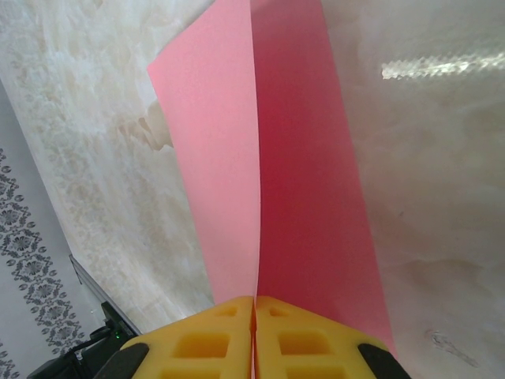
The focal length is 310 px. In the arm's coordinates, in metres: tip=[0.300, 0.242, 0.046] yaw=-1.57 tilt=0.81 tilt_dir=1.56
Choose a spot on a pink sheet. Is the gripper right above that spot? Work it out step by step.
Pink sheet: pixel (314, 250)
Going straight down, the gripper lands at: (321, 260)
Offset right in the image ≈ -0.004 m
Offset up in the image ≈ 0.002 m
Image right, in the arm's axes = (cos(yaw), sin(yaw)) = (cos(-1.57), sin(-1.57)) = (0.001, -1.000)
Image up, in the arm's axes = (-sin(yaw), cos(yaw)) = (1.000, 0.001)
Move = offset right × image right + offset up × image up = -0.004 × (0.001, -1.000) + 0.002 × (1.000, 0.001) = (0.002, 0.004) m
New position = tip + move = (0.300, 0.242) + (0.002, 0.004) = (0.302, 0.246) m
Distance to move = √(0.002² + 0.004²) = 0.004 m
Lined up (within 0.02 m)? 0.004 < 0.02, so yes
